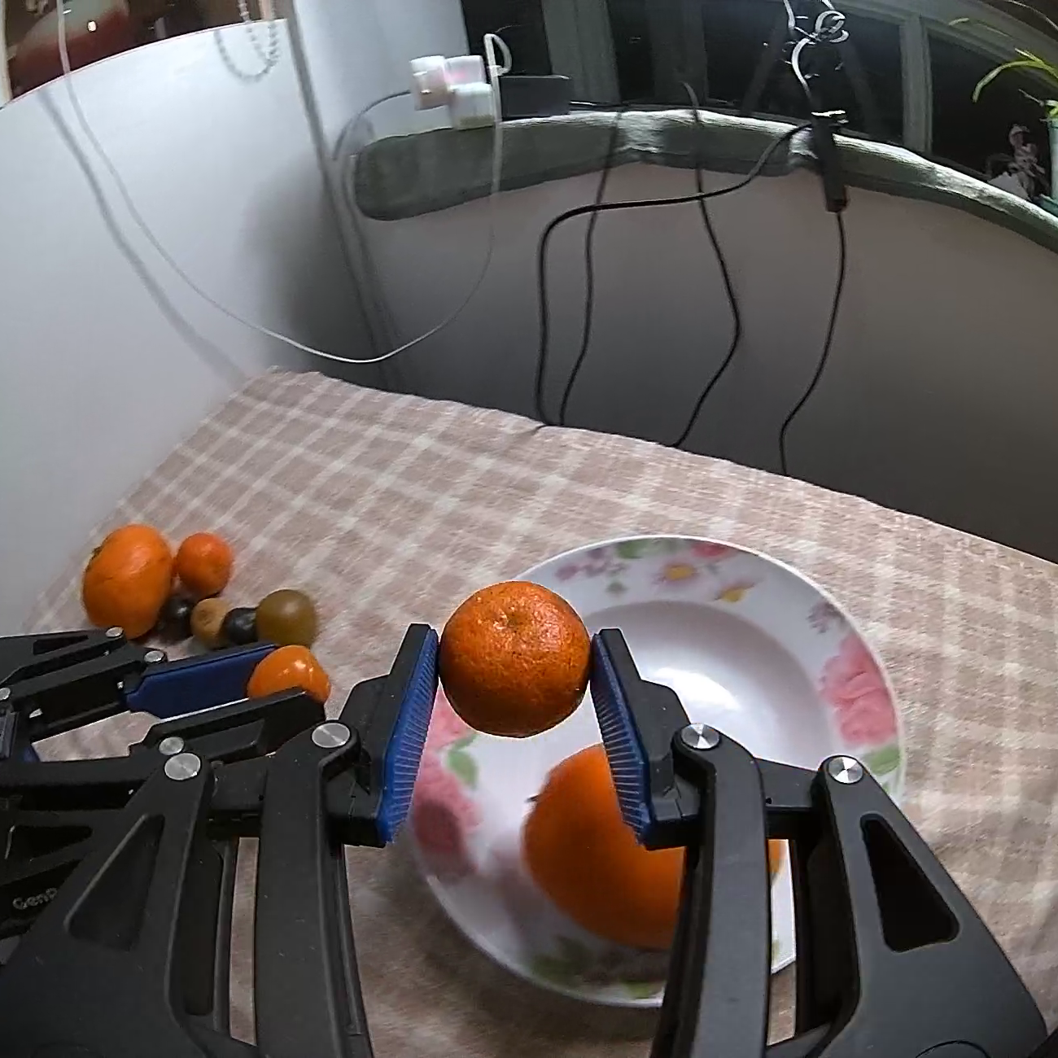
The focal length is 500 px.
Could you figure out which of the bigger mandarin @ (516,657) and the flowered plate @ (860,692) is farther away? Answer in a sentence.
=> Of the pair the bigger mandarin @ (516,657) and the flowered plate @ (860,692), the one farther out is the flowered plate.
